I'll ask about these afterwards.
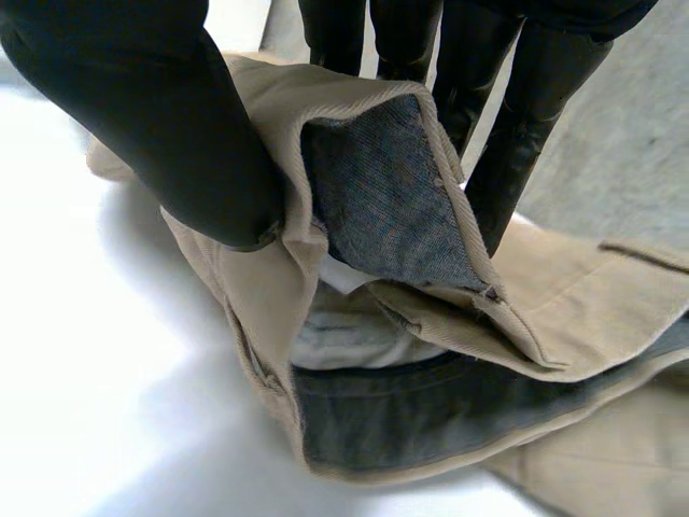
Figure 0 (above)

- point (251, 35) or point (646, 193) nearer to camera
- Looks like point (646, 193).
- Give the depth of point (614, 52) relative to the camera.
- It's 0.501 m away.
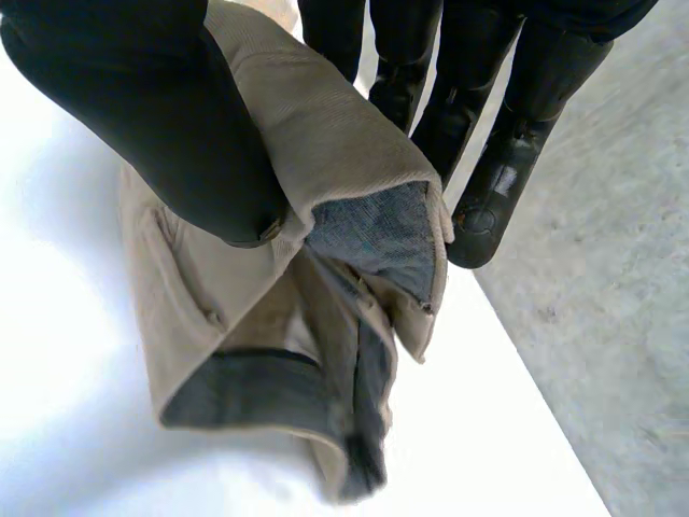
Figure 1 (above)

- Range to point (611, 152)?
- 0.590 m.
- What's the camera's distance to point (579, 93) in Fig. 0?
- I'd say 0.529 m.
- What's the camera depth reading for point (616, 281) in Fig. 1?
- Roughly 0.592 m.
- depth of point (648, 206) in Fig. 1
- Point (648, 206) in Fig. 1 sits about 0.565 m away.
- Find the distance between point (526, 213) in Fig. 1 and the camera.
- 0.669 m or so.
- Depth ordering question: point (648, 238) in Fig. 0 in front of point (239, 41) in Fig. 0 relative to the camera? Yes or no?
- Yes
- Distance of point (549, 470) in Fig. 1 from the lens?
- It's about 0.555 m away.
